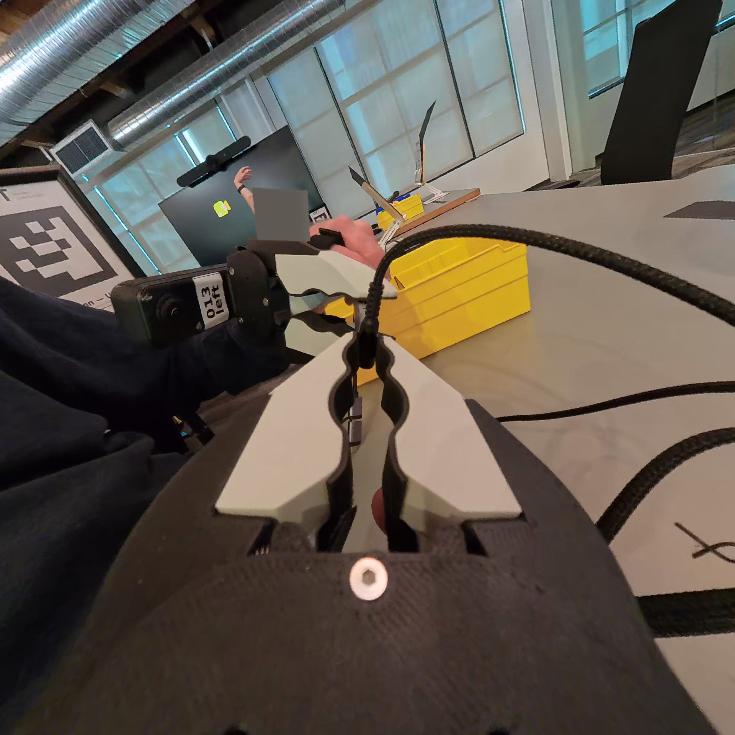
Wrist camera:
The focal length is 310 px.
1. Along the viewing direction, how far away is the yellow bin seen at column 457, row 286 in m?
approximately 0.38 m
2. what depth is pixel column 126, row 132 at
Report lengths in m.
approximately 3.57 m
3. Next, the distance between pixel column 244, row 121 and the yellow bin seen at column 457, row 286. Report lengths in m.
approximately 5.04 m
